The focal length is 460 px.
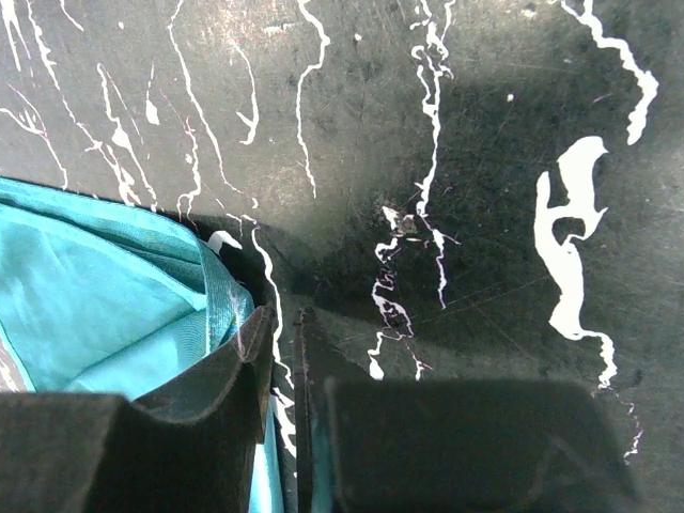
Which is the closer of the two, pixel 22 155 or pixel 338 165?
pixel 338 165

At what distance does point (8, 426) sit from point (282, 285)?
13.0 cm

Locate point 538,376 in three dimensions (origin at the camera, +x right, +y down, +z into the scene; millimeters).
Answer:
(54, 34, 133)

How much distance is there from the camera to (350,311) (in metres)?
0.152

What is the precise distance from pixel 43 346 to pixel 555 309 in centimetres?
31.0

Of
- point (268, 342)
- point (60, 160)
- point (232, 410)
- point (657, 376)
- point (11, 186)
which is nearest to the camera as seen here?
point (232, 410)

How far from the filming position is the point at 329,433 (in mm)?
43

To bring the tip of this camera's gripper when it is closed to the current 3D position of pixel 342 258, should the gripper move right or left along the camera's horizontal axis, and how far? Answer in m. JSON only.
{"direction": "right", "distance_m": 0.020}

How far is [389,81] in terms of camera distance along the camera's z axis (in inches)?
4.22

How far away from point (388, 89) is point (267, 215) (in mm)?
57

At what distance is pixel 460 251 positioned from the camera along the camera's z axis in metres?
0.123

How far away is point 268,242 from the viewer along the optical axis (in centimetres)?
15.1

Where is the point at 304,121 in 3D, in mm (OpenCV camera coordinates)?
(-10, -36, 122)

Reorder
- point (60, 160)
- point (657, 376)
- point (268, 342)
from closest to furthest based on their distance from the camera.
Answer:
point (657, 376) < point (268, 342) < point (60, 160)

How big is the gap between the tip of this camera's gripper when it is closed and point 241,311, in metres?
0.018

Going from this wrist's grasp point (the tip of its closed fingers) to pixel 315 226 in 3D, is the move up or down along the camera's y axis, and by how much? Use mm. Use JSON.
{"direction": "up", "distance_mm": 28}

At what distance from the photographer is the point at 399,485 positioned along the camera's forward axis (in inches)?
1.17

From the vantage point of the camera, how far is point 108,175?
0.171m

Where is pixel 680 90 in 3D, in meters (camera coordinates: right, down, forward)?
(0.060, -0.029, 0.086)

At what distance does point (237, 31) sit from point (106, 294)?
15.2cm

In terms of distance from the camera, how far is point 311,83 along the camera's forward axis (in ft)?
0.379

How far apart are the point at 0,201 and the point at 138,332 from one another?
9.6cm

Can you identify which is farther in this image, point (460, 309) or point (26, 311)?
point (26, 311)

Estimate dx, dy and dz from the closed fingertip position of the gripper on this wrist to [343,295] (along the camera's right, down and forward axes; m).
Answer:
(0.020, -0.007, 0.001)

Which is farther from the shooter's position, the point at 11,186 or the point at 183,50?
the point at 11,186

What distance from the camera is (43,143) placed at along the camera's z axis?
17.8cm

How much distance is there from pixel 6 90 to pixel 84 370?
0.179m
